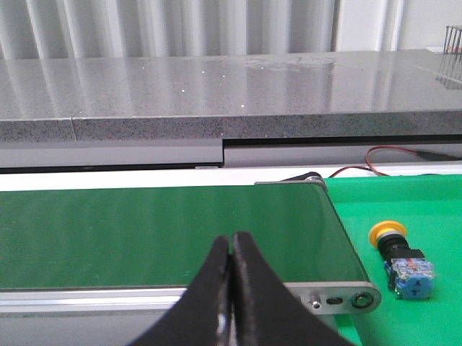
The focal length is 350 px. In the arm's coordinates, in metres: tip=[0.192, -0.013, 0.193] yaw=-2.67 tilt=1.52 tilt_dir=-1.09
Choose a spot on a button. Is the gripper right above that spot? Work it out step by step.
Button: at (400, 259)
Spot straight below the gripper: below the picture
Gap right in the picture: about 0.149 m
Gap up in the picture: about 0.177 m
Picture right, in the arm's axes = (cos(yaw), sin(yaw)) = (cos(-2.67), sin(-2.67)) = (-0.891, -0.454)
Picture up, in the arm's axes = (-sin(yaw), cos(yaw)) = (0.454, -0.891)
Move = gap right * picture right + gap up * picture up = 0.149 * (-0.891, -0.454) + 0.177 * (0.454, -0.891) = (-0.052, -0.225) m
New position = tip + move = (0.192, -0.013) + (-0.052, -0.225) = (0.140, -0.238) m
Distance to move = sqrt((-0.052)^2 + (-0.225)^2) = 0.231 m
Lined up (within 0.02 m)? 0.231 >= 0.02, so no
